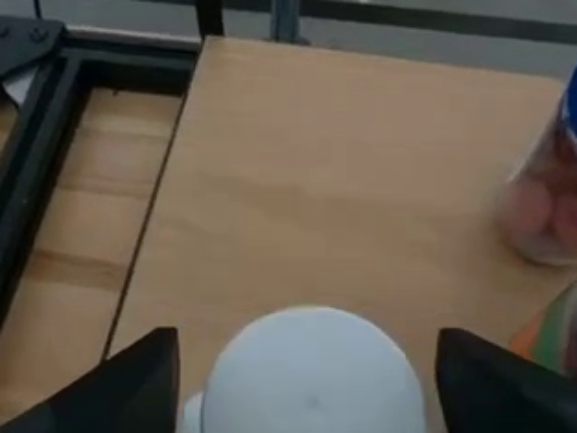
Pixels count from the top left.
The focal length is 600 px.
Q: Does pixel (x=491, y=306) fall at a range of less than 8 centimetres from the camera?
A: no
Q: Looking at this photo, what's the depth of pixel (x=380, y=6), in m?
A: 1.583
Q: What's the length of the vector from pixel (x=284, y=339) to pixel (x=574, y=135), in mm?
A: 101
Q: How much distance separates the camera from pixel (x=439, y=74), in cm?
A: 25.1
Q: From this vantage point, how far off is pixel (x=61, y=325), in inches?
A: 9.5
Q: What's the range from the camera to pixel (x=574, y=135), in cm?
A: 15.7
